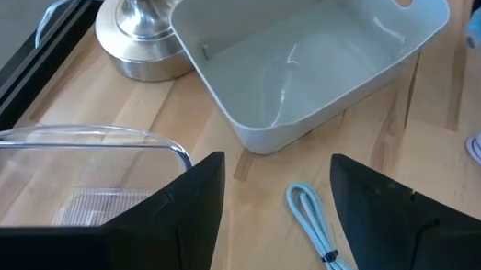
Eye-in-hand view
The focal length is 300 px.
[request] how much sideways and how much vertical for the gripper to target the white bin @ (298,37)
[reply] right by 1.6 in; up by 0.9 in
[request] What is the distance between the camera and the white bin?
[reply] 12.6 in
